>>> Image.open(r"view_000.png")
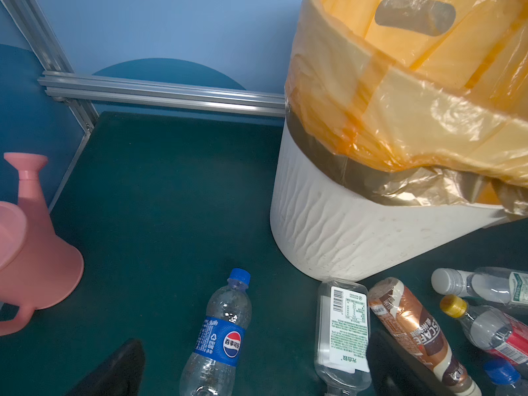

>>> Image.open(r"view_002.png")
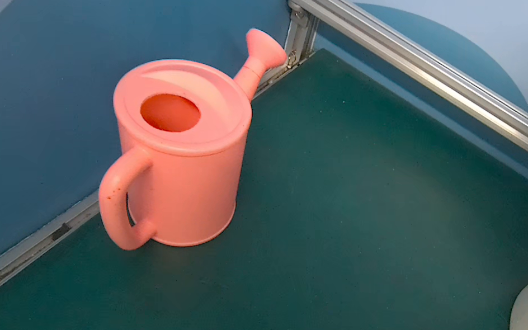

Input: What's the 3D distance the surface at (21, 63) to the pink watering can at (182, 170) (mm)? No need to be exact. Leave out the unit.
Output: 125
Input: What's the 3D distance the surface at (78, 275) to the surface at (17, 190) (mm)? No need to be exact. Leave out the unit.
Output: 79
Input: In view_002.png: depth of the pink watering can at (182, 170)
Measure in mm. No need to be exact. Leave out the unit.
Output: 281
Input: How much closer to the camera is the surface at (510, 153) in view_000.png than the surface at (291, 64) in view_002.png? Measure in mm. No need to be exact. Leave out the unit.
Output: 492
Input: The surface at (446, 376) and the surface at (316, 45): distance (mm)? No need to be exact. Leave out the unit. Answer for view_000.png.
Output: 400
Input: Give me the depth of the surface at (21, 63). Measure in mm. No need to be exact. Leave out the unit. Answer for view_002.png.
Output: 295
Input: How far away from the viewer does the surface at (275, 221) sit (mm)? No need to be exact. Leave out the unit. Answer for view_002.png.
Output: 379
